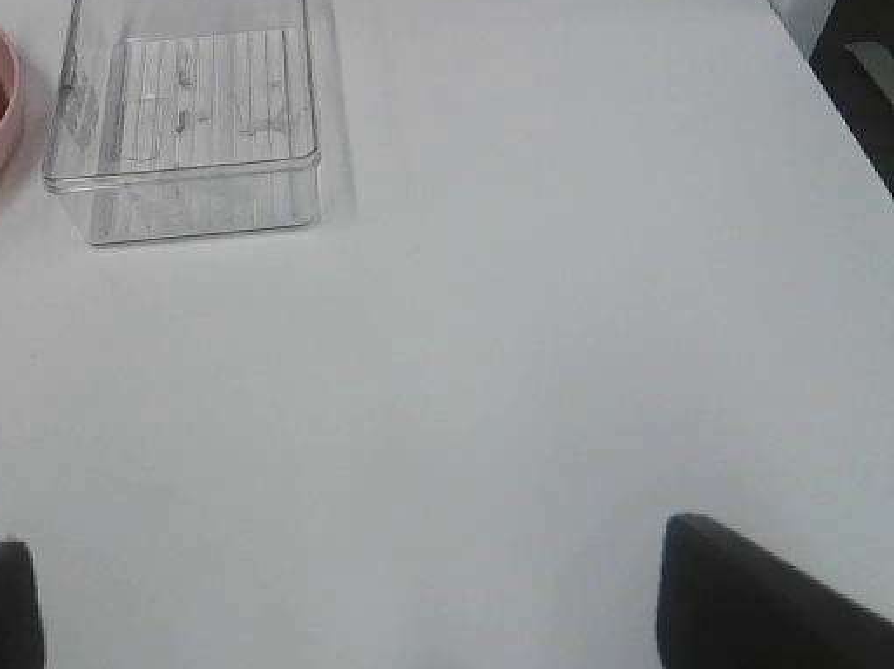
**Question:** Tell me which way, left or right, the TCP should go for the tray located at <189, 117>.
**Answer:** For the tray located at <189, 117>, it's left.

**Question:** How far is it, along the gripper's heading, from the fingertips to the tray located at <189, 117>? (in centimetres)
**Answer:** Around 41.9 centimetres to go.

